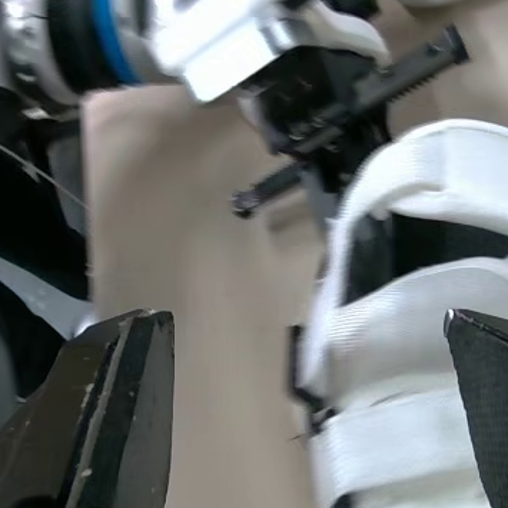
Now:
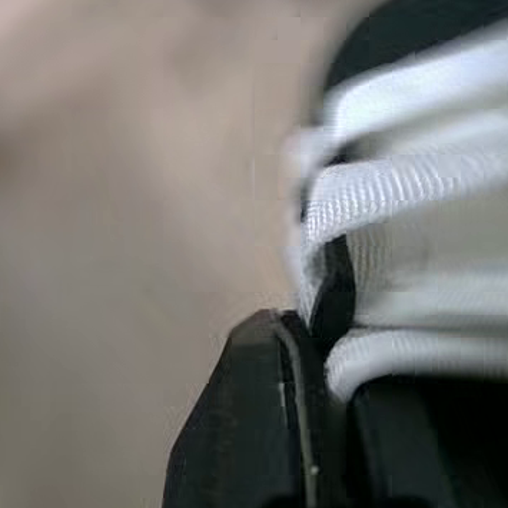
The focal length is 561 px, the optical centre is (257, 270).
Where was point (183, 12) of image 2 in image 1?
hidden
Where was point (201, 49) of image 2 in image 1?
hidden
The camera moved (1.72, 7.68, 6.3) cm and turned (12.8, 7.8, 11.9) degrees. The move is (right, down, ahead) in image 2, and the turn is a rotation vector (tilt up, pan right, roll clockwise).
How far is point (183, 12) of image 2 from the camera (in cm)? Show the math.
Same point in image 1: hidden, so can't triangulate
Depth by eye ≈ 22.8 cm
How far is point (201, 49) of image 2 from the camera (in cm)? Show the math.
Same point in image 1: hidden, so can't triangulate
Depth by eye ≈ 20.9 cm
